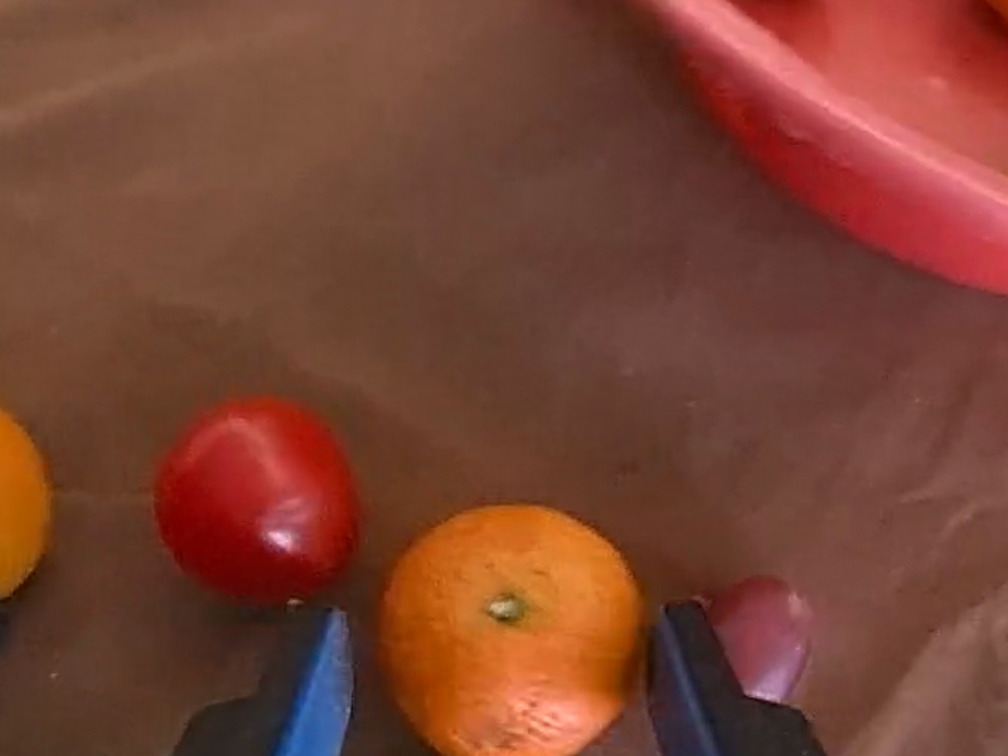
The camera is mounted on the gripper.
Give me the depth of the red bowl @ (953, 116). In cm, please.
18.9 cm

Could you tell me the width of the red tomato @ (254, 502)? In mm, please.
30 mm

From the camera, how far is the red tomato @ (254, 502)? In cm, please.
12.1 cm

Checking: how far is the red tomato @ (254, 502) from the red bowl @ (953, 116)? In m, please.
0.175 m

